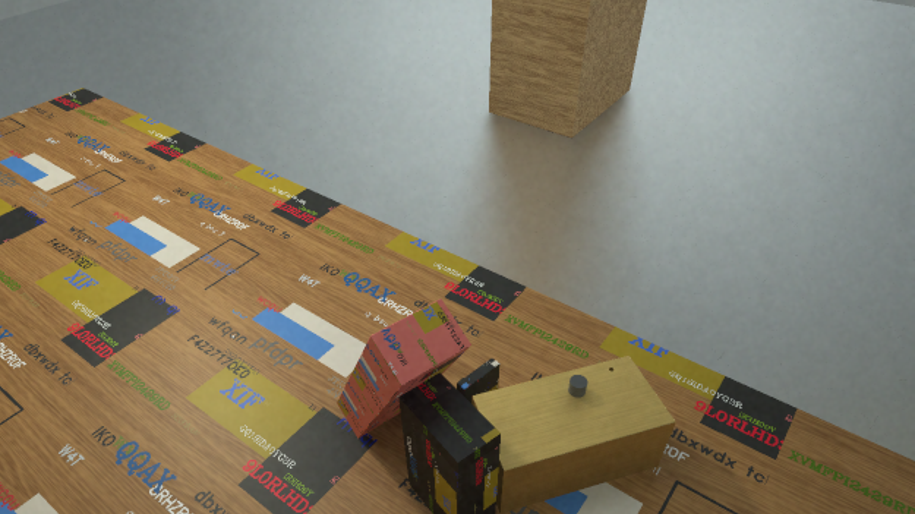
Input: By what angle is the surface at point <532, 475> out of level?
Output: 90 deg
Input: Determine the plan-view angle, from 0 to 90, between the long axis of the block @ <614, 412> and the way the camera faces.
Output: 73 deg
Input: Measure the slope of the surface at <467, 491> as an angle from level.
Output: 90 deg
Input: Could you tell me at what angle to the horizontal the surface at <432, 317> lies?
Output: 29 deg
